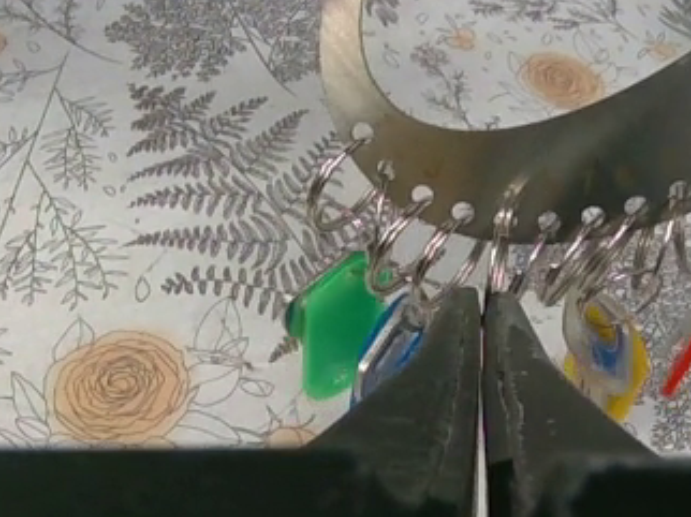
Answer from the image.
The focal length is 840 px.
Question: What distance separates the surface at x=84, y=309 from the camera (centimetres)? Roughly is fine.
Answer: The surface at x=84, y=309 sits about 28 cm away.

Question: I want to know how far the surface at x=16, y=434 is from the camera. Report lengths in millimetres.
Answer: 257 mm from the camera.

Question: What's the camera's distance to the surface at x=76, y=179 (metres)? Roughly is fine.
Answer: Roughly 0.32 m.

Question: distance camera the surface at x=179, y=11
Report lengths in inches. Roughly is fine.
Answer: About 15 in from the camera.

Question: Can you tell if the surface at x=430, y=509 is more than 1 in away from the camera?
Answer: yes

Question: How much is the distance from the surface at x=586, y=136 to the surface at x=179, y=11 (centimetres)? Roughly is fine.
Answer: Just about 28 cm.

